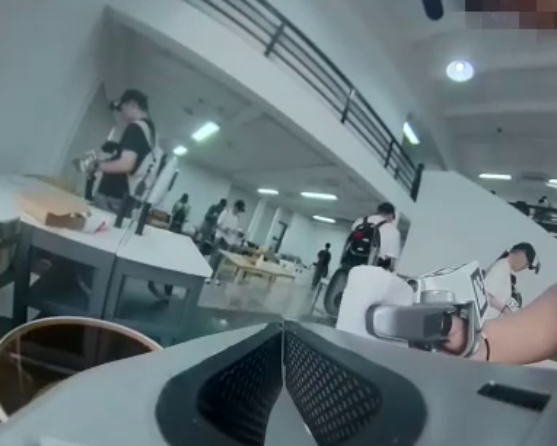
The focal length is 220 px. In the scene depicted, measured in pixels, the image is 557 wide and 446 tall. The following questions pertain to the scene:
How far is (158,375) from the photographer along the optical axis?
0.063m

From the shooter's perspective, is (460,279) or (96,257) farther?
(96,257)

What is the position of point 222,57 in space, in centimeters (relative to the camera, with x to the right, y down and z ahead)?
(-57.8, -170.6, 190.3)

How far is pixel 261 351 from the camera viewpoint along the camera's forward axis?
3.63 inches

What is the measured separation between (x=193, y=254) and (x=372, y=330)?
1.146 metres

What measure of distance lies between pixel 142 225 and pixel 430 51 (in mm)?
5957

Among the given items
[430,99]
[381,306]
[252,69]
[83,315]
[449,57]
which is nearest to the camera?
[381,306]

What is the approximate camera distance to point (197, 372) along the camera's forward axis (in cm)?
6.6

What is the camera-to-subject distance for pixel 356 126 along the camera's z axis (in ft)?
11.445

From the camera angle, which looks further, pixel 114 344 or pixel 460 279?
pixel 114 344

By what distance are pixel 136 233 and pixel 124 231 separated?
6.7 cm

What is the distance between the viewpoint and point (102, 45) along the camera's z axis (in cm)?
159.4

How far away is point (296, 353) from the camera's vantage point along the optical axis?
0.324ft

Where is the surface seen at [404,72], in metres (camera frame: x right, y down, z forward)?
(2.727, -3.225, 3.786)

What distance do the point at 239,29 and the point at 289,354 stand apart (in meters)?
3.161

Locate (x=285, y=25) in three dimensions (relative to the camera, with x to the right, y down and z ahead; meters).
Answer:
(0.096, -2.681, 2.369)

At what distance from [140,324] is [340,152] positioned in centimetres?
308.1

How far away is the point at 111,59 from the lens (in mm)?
2005

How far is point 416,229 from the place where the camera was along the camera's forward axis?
446.9cm

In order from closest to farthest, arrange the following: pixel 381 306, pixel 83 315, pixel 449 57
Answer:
pixel 381 306 < pixel 83 315 < pixel 449 57

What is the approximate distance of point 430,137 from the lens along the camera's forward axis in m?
4.899

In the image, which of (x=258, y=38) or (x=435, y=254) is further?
(x=435, y=254)

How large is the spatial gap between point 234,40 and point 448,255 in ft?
16.307
